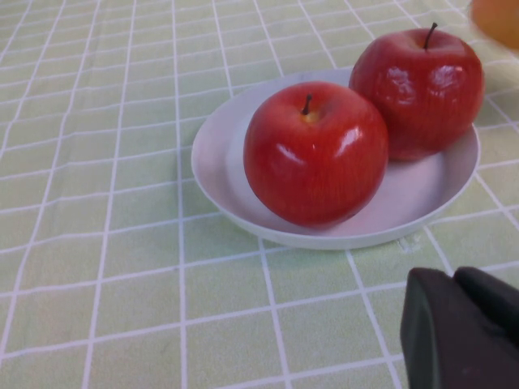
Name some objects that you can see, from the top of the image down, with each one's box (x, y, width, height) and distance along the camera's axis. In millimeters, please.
1. red apple: [349, 24, 136, 136], 280 mm
2. white plate: [191, 70, 289, 180], 307 mm
3. red apple: [243, 81, 145, 145], 243 mm

